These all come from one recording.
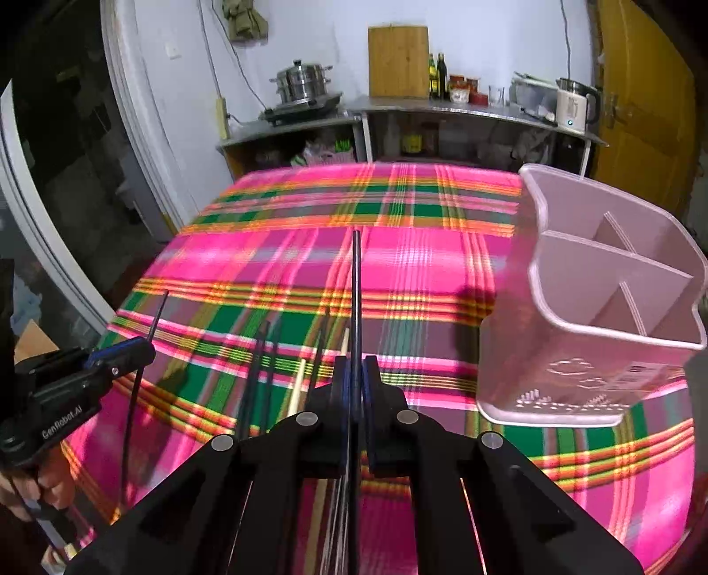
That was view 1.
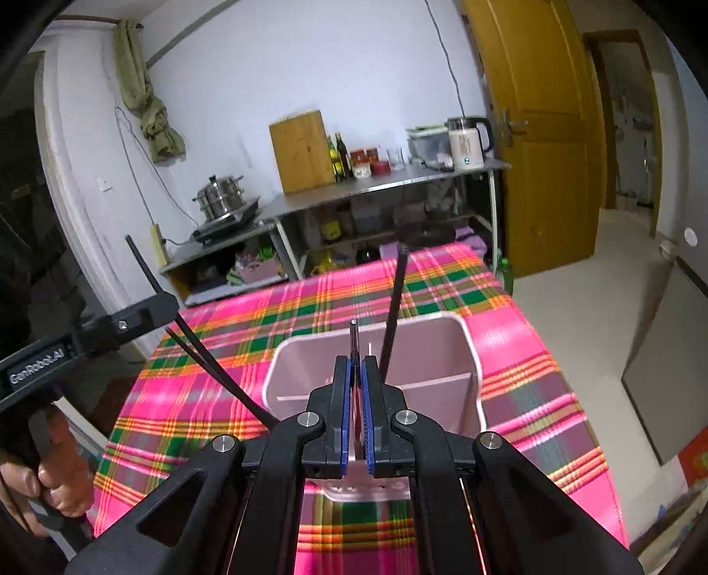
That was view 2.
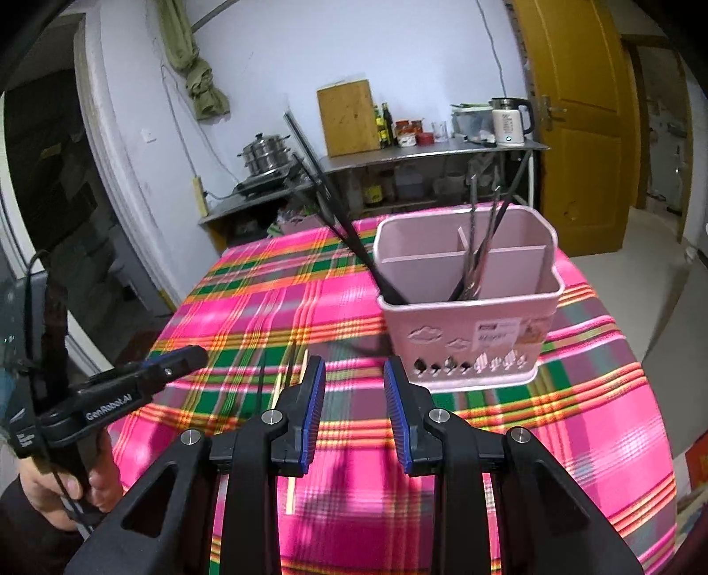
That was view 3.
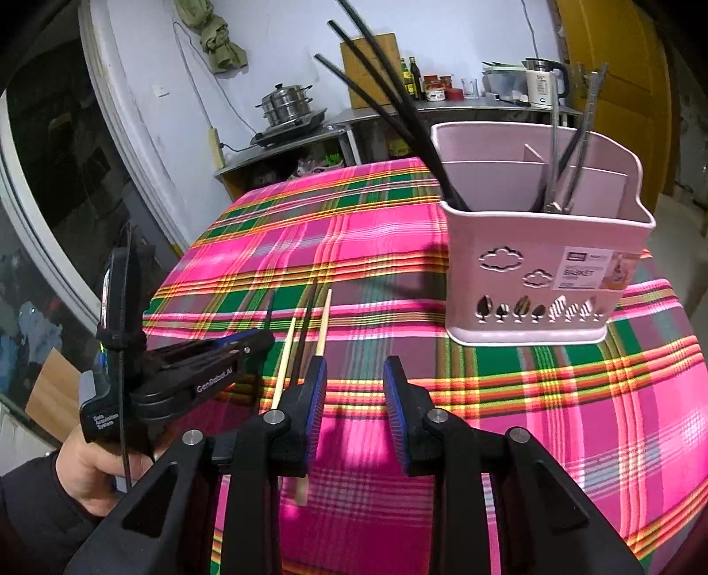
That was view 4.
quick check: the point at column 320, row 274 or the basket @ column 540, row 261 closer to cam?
The basket @ column 540, row 261.
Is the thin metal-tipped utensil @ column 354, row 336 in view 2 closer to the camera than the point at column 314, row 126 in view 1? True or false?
True.
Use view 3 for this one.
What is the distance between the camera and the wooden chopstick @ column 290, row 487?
Approx. 0.201 metres.
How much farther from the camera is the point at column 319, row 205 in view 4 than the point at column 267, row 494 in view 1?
0.379 metres.
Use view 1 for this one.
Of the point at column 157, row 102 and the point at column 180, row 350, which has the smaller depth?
The point at column 180, row 350.
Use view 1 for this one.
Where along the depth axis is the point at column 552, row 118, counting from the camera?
Approx. 0.739 metres.
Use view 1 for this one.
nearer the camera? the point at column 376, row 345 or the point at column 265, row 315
The point at column 376, row 345.
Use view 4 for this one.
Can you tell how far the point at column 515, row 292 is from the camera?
Approx. 0.150 metres.
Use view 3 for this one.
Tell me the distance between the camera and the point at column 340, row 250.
Approx. 0.525 metres.
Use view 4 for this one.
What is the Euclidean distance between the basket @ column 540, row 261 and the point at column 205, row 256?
Approx. 0.475 metres.
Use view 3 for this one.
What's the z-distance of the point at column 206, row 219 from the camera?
Approx. 1.301 metres.
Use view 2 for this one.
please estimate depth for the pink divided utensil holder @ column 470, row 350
Approx. 0.165 metres.
